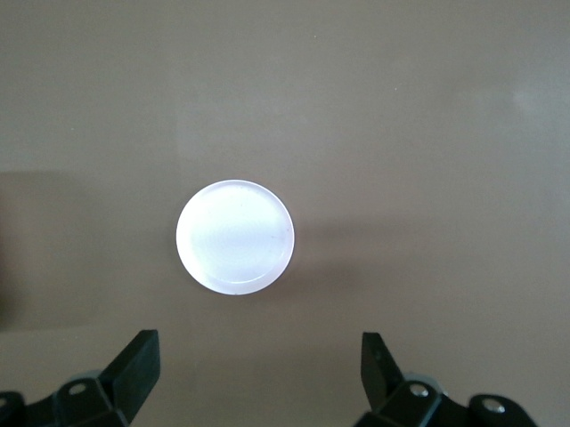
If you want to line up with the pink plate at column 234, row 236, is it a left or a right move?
left

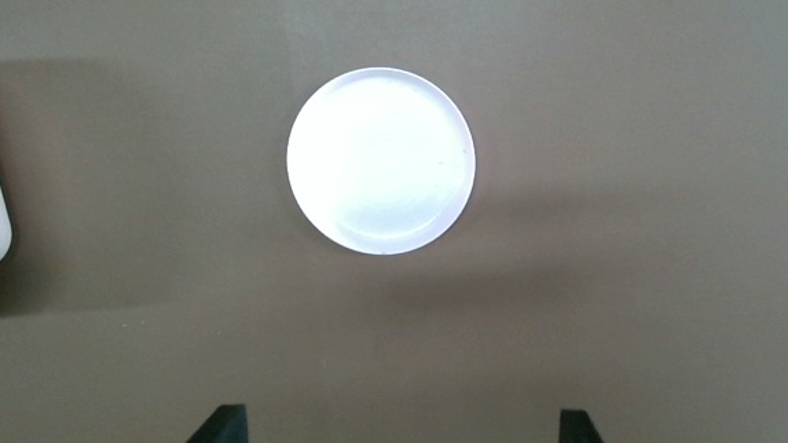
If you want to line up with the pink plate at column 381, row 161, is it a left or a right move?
left

